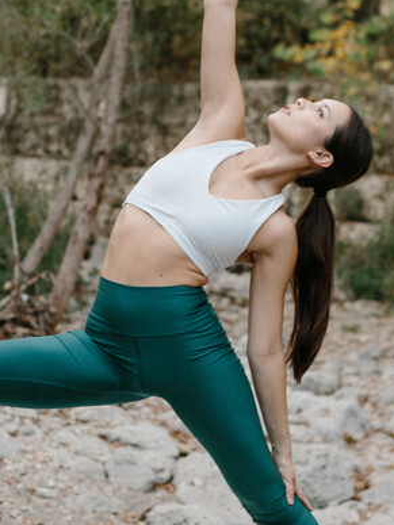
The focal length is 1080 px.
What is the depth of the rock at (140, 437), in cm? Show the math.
Edges: (102, 433), (178, 453)
Actual span ~ 39.3 cm
Apparent span = sqrt((178 - 102)**2 + (453 - 433)**2) = 79 px
Depth = focal length * actual span / apparent span = 1080 * 39.3 / 79 = 537.3 cm
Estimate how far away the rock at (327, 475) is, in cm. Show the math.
Edges: (322, 443), (322, 507)
Actual span ~ 30.0 cm
Apparent span = 507 - 443 = 64 px
Depth = focal length * actual span / apparent span = 1080 * 30.0 / 64 = 506.2 cm
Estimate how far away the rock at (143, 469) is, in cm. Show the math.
Edges: (104, 465), (172, 474)
Actual span ~ 31.4 cm
Apparent span = sqrt((172 - 104)**2 + (474 - 465)**2) = 69 px
Depth = focal length * actual span / apparent span = 1080 * 31.4 / 69 = 491.5 cm
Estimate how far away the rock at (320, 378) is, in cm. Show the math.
Edges: (300, 383), (341, 383)
Actual span ~ 24.0 cm
Apparent span = 341 - 300 = 41 px
Depth = focal length * actual span / apparent span = 1080 * 24.0 / 41 = 632.2 cm
